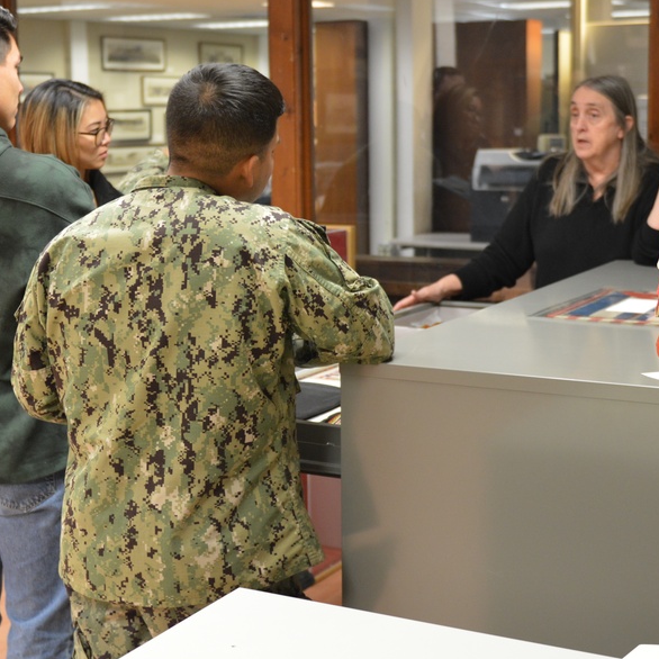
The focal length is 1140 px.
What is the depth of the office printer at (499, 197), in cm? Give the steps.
Edge pixels: (532, 150), (472, 240)
Actual span ~ 38.8 cm
Apparent span = sqrt((532 - 472)**2 + (240 - 150)**2) = 108 px
Depth = focal length * actual span / apparent span = 1140 * 38.8 / 108 = 409.6 cm
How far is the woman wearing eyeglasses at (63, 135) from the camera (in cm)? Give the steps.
Edge pixels: (95, 90), (96, 206)
Actual span ~ 30.4 cm
Apparent span = sqrt((96 - 95)**2 + (206 - 90)**2) = 116 px
Depth = focal length * actual span / apparent span = 1140 * 30.4 / 116 = 298.8 cm
